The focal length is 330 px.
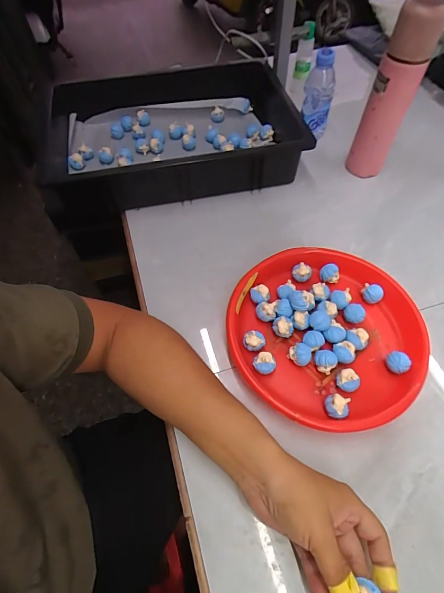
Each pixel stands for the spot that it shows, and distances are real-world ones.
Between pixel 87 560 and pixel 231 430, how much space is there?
0.293 m

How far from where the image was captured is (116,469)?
636mm

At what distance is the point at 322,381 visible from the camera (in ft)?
1.374

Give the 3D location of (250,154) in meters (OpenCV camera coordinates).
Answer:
(0.045, -0.228, 0.525)

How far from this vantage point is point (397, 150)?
61.8 centimetres

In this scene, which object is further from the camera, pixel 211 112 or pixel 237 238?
pixel 211 112

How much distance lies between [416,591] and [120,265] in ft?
3.544

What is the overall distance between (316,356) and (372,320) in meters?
0.109

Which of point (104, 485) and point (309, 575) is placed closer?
point (309, 575)

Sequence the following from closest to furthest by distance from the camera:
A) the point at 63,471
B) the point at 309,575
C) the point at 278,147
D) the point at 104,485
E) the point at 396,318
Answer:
the point at 309,575 < the point at 63,471 < the point at 396,318 < the point at 278,147 < the point at 104,485

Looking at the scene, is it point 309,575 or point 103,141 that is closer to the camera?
point 309,575

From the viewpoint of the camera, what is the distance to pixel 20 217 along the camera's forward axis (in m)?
1.577

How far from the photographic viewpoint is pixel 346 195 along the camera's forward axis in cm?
60.8

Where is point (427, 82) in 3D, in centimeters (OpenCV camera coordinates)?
(48.6, -50.5, 77.5)

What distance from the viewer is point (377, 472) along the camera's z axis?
36.6cm

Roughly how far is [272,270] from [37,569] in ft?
1.458

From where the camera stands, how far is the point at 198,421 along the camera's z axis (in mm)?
339

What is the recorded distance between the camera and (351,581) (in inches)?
10.71

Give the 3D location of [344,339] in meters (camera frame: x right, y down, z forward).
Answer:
(0.160, 0.056, 0.430)

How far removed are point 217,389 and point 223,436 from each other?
0.050 m

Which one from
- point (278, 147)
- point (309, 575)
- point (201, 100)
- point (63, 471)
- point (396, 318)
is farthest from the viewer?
point (201, 100)

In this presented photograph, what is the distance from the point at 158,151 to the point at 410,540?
0.696 meters

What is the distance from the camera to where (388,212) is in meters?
0.578
